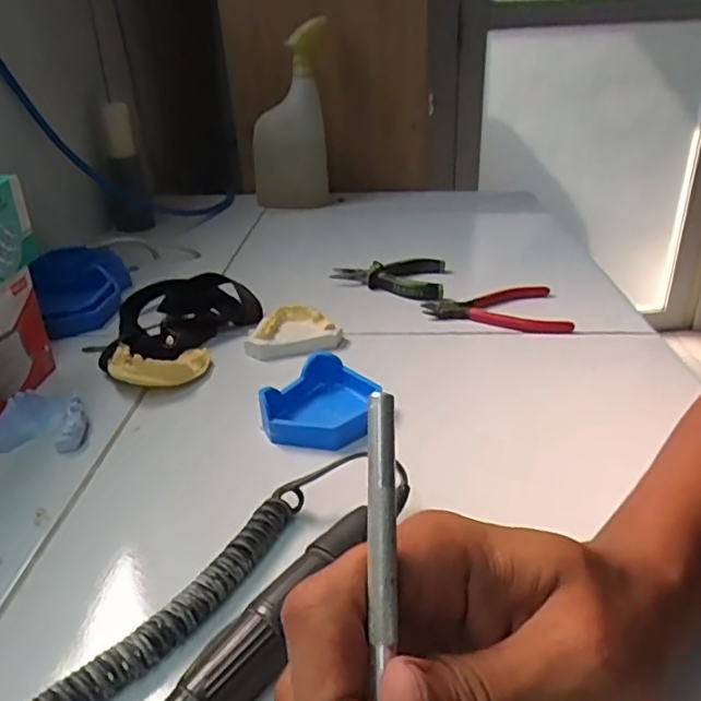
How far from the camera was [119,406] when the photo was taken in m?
0.437

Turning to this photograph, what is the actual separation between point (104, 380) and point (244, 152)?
0.523 metres

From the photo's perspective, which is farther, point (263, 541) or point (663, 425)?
point (663, 425)

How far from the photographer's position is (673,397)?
50.5 cm

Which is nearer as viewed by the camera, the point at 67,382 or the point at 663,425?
the point at 67,382

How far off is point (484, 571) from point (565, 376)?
361mm

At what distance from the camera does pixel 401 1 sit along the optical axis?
74.0 cm

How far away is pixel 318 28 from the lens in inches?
32.20

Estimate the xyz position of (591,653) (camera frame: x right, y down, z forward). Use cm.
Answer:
(6.3, 8.0, 16.5)

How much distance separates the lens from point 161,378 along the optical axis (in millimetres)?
438

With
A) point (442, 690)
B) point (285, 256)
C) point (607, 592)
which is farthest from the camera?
point (285, 256)

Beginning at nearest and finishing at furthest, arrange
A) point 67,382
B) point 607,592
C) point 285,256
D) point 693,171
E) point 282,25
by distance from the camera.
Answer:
point 607,592 → point 67,382 → point 282,25 → point 285,256 → point 693,171

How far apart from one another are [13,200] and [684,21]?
5.274 ft

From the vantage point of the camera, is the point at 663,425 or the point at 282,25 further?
the point at 282,25

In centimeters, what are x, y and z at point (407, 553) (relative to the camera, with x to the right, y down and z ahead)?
(1.6, 5.8, 17.9)

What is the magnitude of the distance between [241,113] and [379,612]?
2.608 ft

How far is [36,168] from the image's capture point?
2.424 feet

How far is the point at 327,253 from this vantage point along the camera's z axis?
3.096 feet

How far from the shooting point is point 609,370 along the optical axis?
506mm

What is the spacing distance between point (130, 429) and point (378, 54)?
629 millimetres

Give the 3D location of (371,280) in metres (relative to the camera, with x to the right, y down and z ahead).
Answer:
(0.020, -0.067, 0.601)

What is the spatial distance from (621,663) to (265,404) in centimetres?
26.2

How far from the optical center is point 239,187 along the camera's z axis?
3.019 ft
